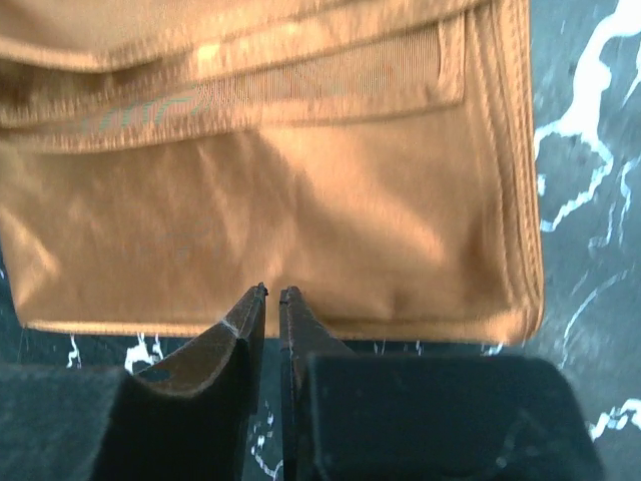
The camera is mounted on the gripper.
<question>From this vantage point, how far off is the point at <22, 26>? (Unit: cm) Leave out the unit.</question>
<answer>16.4</answer>
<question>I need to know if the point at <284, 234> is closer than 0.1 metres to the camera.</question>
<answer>No.</answer>
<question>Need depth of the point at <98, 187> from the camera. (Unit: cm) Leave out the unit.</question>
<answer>19.0</answer>
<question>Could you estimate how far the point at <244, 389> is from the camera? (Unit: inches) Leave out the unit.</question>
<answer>4.2</answer>
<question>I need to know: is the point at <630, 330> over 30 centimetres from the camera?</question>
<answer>No.</answer>
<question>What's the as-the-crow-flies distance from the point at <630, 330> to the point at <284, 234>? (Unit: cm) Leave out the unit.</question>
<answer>11.7</answer>
